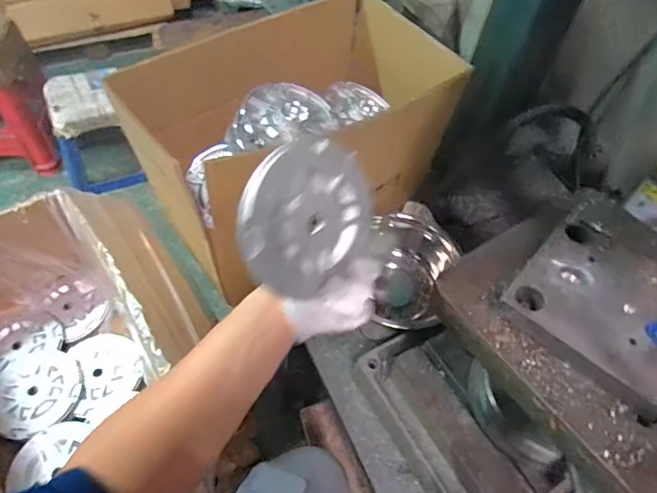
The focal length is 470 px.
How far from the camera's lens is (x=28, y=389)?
28.45 inches

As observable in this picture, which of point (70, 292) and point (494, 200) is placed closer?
point (70, 292)

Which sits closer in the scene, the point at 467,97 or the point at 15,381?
the point at 15,381

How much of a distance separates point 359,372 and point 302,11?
1.883 feet

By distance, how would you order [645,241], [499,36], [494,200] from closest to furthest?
[645,241] < [499,36] < [494,200]

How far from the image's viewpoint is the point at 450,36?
1568 mm

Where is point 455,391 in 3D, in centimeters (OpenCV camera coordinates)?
(17.5, 20.1, 65.0)

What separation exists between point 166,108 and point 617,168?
107.0 centimetres

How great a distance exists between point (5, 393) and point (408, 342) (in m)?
0.629

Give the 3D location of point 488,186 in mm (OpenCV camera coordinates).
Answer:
(346, -129, 1016)

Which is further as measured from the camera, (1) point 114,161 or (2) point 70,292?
(1) point 114,161

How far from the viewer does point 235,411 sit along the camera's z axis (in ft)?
1.316

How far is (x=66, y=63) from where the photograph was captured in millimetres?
1897

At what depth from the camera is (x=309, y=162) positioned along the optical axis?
0.387 metres

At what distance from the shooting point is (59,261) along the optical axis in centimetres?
83.5

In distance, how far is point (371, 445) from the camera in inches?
25.92

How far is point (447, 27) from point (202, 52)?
3.615ft

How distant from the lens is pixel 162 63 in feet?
2.277

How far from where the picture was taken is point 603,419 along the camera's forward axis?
0.392 meters

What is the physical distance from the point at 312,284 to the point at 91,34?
81.45 inches

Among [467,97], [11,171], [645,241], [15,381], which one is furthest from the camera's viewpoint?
[11,171]

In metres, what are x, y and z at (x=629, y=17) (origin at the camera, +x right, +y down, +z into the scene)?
(0.697, -0.531, 1.099)

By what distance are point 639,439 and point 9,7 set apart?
252.5cm
